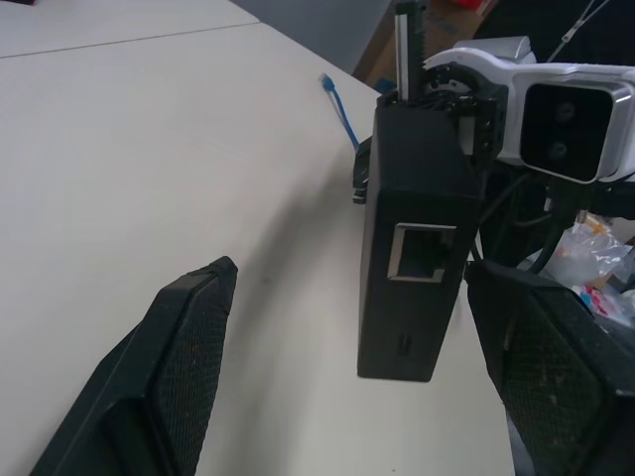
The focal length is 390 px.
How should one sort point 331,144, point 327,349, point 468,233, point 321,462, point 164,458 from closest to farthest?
point 164,458 < point 468,233 < point 321,462 < point 327,349 < point 331,144

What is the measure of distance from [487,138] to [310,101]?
28.5 cm

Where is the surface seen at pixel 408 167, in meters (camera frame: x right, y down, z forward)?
(0.021, -0.017, 0.090)

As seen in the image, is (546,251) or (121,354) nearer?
(121,354)

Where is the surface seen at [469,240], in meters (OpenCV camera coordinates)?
(0.032, 0.000, 0.082)

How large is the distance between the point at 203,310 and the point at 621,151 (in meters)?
0.17

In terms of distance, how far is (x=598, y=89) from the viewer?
0.492 ft

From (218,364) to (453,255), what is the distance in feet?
0.19

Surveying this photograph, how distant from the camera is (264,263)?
223 millimetres

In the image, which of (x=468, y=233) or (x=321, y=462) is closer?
(x=468, y=233)

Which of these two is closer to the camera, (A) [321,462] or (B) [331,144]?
(A) [321,462]

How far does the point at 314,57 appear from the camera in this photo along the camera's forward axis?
0.56m

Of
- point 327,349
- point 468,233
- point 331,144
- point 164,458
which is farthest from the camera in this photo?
point 331,144

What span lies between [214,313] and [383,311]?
0.130ft

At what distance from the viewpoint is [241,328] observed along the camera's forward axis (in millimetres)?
186

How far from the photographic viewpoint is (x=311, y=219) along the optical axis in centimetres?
27.6

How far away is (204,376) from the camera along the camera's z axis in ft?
0.25

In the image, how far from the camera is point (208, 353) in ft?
0.27

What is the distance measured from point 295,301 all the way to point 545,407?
156 mm

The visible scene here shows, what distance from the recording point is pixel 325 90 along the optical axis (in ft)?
1.58

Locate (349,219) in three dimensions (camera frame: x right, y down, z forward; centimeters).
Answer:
(2.5, -1.5, 29.9)

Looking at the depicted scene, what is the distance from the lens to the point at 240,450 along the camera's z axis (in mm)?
148

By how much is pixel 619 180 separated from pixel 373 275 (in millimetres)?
146
